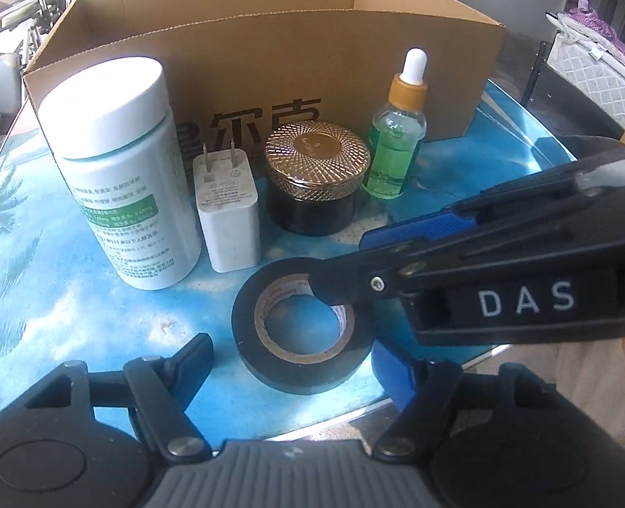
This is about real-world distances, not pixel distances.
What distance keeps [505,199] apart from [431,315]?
0.06 metres

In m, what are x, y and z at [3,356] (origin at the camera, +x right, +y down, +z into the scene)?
(-0.180, 0.060, 0.144)

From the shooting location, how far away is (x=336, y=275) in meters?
0.15

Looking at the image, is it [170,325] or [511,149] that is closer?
[170,325]

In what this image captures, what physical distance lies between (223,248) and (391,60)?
158 millimetres

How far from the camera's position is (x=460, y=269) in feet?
0.30

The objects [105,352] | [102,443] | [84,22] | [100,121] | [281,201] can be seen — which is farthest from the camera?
[84,22]

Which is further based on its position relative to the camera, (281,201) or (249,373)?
(281,201)

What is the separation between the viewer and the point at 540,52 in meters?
1.18

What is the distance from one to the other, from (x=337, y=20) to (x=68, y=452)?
0.694ft

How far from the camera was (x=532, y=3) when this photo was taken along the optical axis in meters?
2.17

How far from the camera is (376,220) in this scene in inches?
8.98

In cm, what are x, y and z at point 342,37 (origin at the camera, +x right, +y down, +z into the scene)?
(1.8, -12.3, 17.7)

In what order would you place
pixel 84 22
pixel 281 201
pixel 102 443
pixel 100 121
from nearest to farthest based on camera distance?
1. pixel 102 443
2. pixel 100 121
3. pixel 281 201
4. pixel 84 22

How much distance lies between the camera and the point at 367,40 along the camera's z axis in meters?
0.18

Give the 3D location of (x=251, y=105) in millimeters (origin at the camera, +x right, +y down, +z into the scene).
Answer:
(-34, -85, 191)

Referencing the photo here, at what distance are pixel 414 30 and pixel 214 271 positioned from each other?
19.3cm

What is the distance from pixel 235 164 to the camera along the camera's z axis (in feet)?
0.57

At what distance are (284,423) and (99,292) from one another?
127mm

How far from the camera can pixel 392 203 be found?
0.24 m

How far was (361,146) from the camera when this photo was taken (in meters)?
0.20

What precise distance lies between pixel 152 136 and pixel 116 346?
0.360 feet
